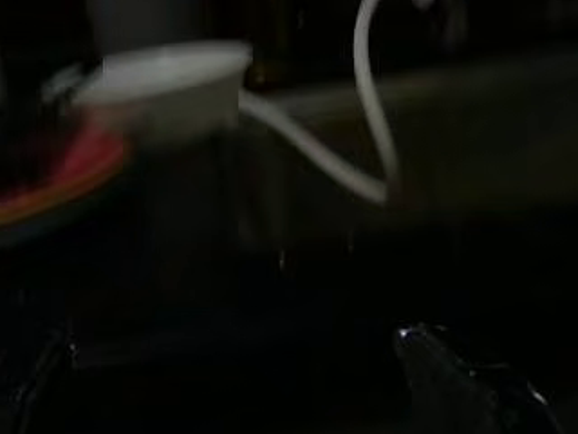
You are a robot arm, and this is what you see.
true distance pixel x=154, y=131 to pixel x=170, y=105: 2.3 cm
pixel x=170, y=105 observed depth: 51.3 cm
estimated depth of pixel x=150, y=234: 39.3 cm
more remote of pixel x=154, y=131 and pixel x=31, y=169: pixel x=154, y=131
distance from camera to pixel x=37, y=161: 46.0 cm
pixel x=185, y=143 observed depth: 55.1 cm
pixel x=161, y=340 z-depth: 28.2 cm
